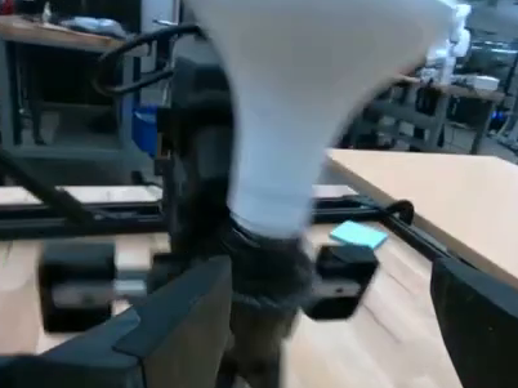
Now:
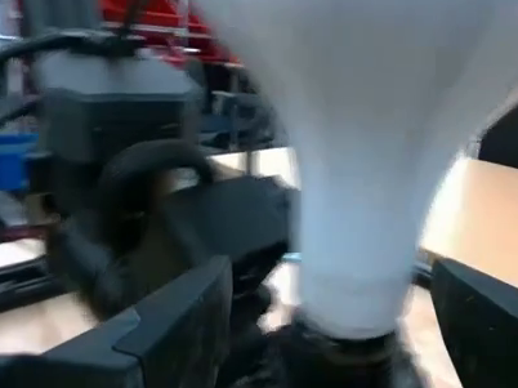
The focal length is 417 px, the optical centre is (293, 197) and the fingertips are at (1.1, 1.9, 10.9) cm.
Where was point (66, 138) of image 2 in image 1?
[178, 95]
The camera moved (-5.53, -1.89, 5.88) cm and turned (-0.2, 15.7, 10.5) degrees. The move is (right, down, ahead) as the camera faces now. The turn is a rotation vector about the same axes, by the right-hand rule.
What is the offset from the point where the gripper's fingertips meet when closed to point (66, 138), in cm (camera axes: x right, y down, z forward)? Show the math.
Same point in image 1: (178, 95)
Lens distortion: small
With the camera's turn undone = (178, 95) rotated by (0.2, -15.7, -10.5) degrees = (21, 117)
Parallax in x = 21 - 66 = -45 px
Pixels from centre = 21 - 293 = -272 px
Depth = (focal length * move right - pixels from centre * move ahead) / parallax = (417 * (-5.53) - (-272) * 5.88) / (-45) = (-2306.01 - (-1599.36)) / (-45) = -706.65 / (-45) = 15.7 cm
Right of the camera = (x - centre x) * depth / focal length = (66 - 293) * 15.7 / 417 = -8.5 cm
Down from the camera = (y - centre y) * depth / focal length = (138 - 197) * 15.7 / 417 = -2.2 cm
Offset = (right, down, depth) - fingertips = (-8.5, -2.2, 15.7) - (1.1, 1.9, 10.9) = (-9.6, -4.1, 4.8) cm
Would closing now pinch that exact spot? no
